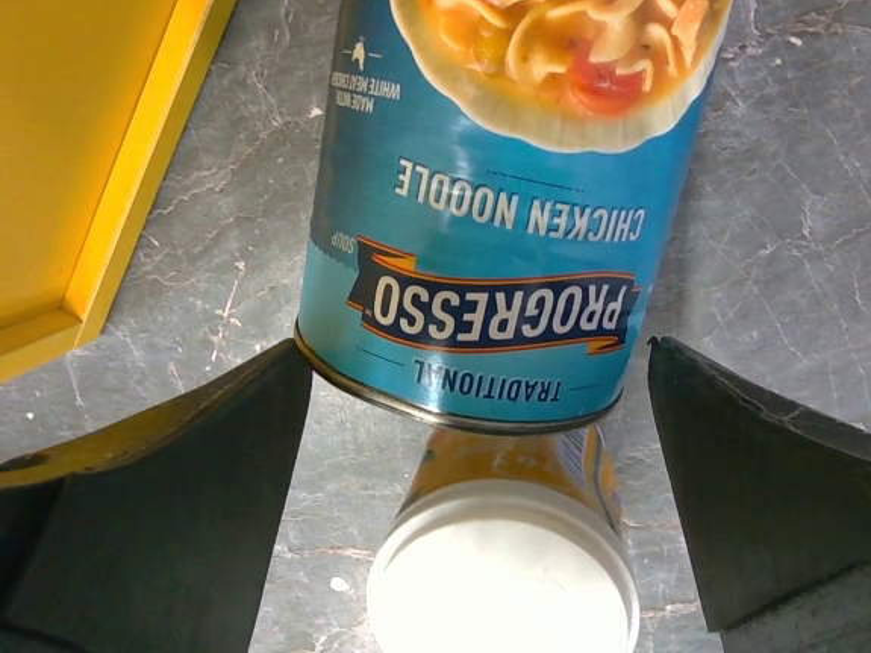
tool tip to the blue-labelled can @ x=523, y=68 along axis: 0.4 in
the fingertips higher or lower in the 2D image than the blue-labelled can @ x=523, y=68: lower
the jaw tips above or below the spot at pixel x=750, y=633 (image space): above
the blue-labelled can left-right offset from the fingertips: 0.3 in to the right
